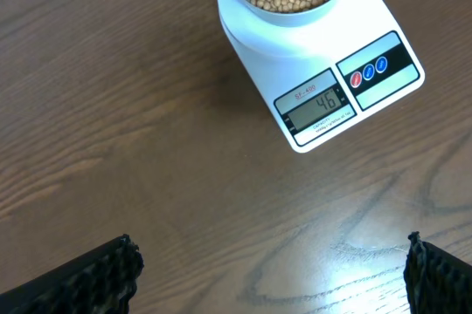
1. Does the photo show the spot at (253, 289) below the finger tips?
yes
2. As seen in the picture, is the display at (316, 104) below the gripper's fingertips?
no
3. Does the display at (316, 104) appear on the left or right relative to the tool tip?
right
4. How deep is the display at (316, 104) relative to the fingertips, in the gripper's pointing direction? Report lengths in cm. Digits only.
21.0
